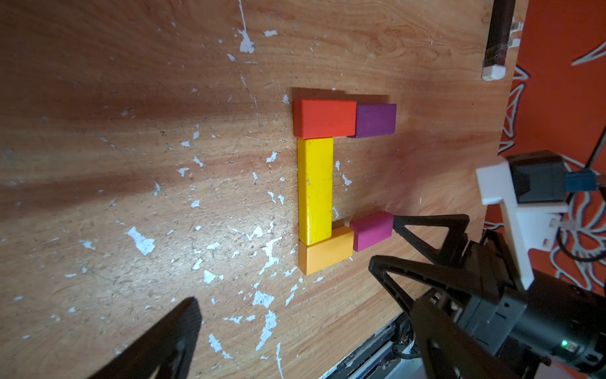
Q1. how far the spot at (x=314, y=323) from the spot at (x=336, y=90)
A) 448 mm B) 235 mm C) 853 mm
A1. B

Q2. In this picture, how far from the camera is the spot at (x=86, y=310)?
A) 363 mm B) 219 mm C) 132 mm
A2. C

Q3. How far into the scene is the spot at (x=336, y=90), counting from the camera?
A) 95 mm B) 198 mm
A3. B

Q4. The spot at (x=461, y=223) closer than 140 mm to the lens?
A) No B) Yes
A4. A

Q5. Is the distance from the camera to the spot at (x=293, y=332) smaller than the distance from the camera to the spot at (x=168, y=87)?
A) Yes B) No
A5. B

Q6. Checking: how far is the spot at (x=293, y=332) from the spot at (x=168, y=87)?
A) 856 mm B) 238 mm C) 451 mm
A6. B

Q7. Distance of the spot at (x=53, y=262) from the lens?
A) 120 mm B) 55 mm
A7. A

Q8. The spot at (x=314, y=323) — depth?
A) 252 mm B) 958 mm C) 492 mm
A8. A

